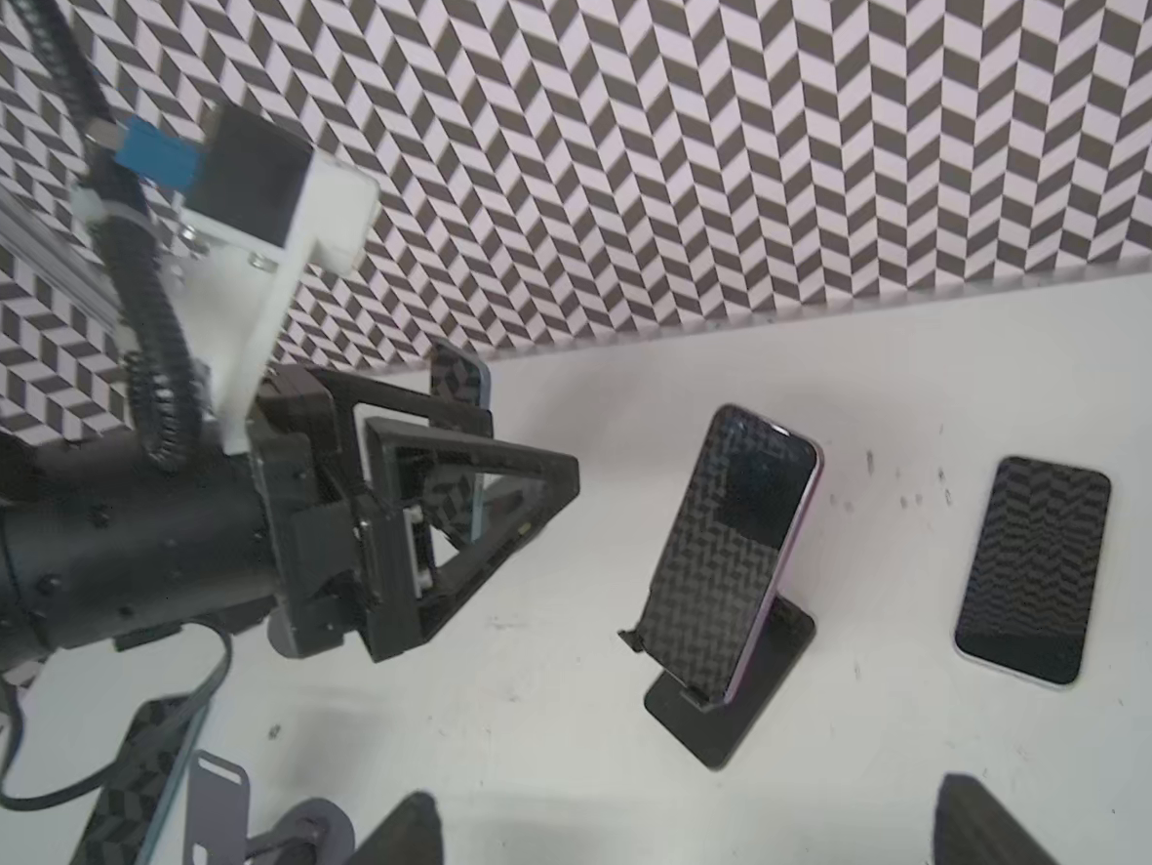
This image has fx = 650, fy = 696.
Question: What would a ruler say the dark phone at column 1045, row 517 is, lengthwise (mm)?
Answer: 147

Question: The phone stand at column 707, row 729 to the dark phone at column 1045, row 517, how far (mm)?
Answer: 263

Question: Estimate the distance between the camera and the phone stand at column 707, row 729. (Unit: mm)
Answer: 424

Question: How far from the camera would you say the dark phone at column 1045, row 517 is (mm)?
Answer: 444

